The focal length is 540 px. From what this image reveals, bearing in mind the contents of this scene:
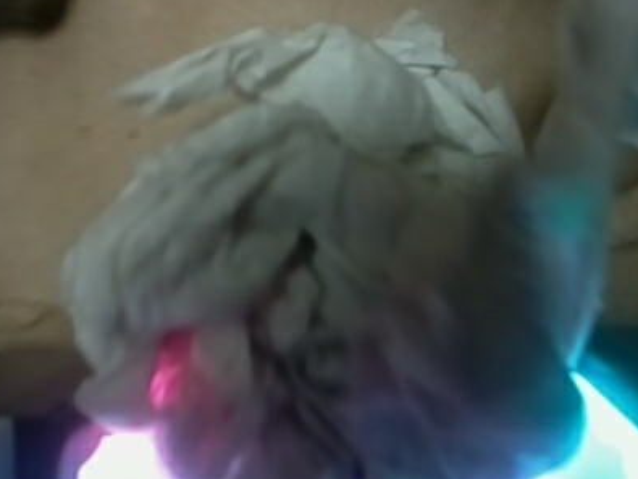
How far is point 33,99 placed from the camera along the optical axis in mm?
63

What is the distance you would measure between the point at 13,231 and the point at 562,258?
66mm

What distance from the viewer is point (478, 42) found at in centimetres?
5.9

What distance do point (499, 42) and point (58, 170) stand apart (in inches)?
2.15

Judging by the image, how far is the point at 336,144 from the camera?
0.058 m

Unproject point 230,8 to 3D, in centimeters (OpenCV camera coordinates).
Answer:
(-1.0, -2.7, 6.0)

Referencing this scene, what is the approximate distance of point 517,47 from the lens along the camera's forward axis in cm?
5.9

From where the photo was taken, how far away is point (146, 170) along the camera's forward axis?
0.064 metres

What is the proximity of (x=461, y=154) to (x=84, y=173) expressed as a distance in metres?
0.045

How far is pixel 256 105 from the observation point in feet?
0.203

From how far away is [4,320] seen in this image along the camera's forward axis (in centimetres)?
6.7

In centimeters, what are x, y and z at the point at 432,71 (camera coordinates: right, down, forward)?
(1.3, -1.9, 6.0)

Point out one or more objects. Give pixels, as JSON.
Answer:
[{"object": "white paper", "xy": [330, 289]}]

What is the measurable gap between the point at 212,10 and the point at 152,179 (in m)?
0.021

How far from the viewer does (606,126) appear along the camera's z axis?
5.8 cm
